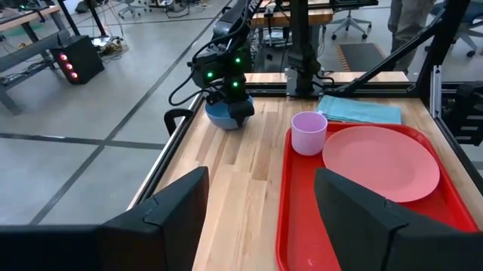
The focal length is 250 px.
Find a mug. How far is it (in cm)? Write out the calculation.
Position in the image: (309, 121)
Endpoints: (309, 111), (309, 155)
Apparent span = 155 - 111 = 44 px
Real span ≈ 11.4 cm
Distance from the camera = focal length · real span / apparent span = 250 · 11.4 / 44 = 64.8 cm
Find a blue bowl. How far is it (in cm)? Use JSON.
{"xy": [220, 117], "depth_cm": 69.9}
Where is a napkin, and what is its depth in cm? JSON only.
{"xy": [341, 109], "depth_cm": 77.5}
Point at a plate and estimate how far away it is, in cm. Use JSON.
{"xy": [374, 155], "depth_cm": 62.6}
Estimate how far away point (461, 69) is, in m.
2.382
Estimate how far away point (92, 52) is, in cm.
303.8
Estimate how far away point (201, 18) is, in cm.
465.4
